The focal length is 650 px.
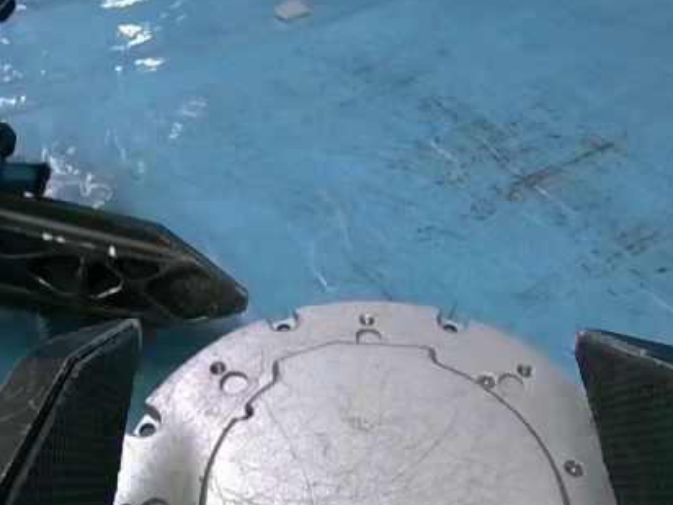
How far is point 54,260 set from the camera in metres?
0.14

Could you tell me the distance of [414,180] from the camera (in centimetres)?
23.6

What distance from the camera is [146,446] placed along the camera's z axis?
10.2 cm

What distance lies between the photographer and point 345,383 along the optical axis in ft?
0.34

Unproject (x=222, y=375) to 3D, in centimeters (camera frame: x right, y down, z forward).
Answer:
(-1.9, 2.1, 10.9)

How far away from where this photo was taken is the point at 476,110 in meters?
0.27

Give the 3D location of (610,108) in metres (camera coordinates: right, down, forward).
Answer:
(0.110, -0.058, 0.270)

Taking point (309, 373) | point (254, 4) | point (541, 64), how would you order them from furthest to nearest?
point (254, 4) → point (541, 64) → point (309, 373)

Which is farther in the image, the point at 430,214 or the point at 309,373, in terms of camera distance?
the point at 430,214

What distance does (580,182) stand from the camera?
23.4 centimetres

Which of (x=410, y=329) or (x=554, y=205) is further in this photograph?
(x=554, y=205)

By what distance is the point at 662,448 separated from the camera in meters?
0.08

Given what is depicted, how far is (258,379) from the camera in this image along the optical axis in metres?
0.11

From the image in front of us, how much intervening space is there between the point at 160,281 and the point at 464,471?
8.6 centimetres

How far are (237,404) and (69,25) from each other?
0.32 metres

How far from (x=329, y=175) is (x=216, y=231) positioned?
4.9 centimetres

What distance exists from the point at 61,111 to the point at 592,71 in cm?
23.4

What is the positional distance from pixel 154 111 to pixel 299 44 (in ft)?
0.28

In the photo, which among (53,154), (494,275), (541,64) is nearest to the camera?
(494,275)

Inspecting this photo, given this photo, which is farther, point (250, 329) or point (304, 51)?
point (304, 51)

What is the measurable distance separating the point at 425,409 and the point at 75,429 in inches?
2.11

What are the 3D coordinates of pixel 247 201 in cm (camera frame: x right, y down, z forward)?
(-3.2, -1.8, 22.8)

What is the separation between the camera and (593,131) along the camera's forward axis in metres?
0.26
